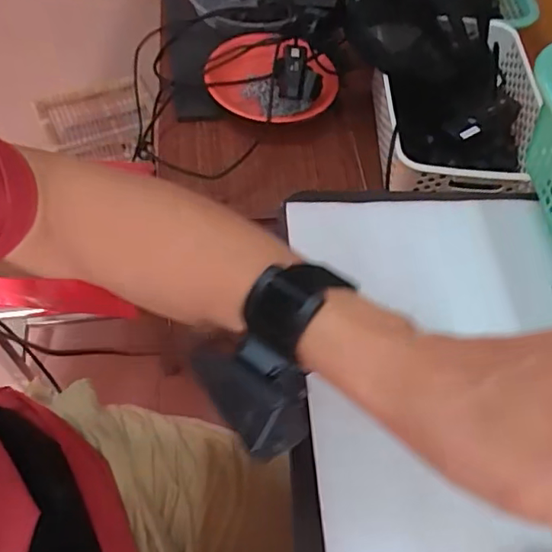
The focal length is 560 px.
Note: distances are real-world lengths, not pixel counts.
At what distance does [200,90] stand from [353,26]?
23.4 centimetres

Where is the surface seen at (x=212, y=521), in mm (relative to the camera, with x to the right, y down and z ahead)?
(-57, 218, 499)

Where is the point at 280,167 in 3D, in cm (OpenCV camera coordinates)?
(0.6, -15.2, 78.4)

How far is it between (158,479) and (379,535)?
0.226 m

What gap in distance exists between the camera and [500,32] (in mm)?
820

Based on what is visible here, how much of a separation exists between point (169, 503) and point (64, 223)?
0.286 m

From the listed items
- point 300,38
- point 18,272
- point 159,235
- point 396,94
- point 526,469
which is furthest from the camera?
point 300,38

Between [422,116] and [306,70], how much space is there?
0.179m

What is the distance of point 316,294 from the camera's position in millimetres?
266

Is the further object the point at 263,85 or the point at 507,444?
the point at 263,85

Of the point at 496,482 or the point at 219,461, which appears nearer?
the point at 496,482

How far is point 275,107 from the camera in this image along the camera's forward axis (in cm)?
82.4

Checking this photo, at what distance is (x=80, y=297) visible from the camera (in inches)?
32.03

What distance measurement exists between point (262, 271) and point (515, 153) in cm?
60.7

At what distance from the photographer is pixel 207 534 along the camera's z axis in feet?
1.626

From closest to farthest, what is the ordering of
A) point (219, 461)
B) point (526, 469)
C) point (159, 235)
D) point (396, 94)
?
point (526, 469), point (159, 235), point (219, 461), point (396, 94)

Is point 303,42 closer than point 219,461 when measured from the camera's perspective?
No

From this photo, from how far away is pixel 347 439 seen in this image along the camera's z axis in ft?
1.138

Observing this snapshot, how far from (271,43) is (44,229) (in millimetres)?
620

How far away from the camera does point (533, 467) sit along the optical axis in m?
0.218

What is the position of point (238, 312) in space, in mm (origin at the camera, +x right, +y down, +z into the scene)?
(-19, 19, 290)

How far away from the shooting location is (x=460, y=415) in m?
0.224

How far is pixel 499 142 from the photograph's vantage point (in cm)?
75.2
